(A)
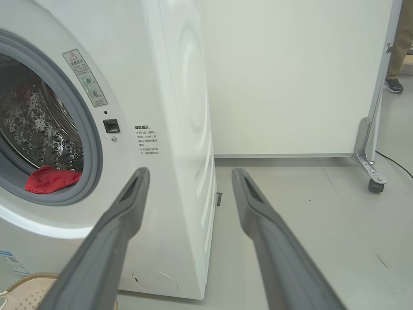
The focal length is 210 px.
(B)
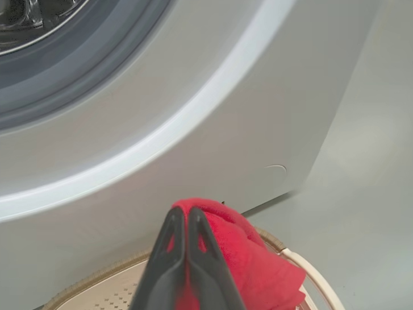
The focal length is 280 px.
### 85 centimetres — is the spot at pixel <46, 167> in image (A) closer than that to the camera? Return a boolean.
True

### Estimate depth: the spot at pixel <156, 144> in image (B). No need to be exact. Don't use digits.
Twenty-one centimetres

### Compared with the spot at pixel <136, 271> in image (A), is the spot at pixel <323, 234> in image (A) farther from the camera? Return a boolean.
True

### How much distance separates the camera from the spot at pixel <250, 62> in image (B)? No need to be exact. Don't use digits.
Eighteen centimetres

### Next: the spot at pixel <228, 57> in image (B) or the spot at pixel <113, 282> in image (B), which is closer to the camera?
The spot at pixel <228, 57> in image (B)

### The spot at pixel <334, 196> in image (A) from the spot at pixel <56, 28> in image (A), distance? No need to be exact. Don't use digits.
Eighty-nine centimetres

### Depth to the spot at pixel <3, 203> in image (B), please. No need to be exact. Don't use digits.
Nineteen centimetres

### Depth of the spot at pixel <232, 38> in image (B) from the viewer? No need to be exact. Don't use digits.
Eighteen centimetres

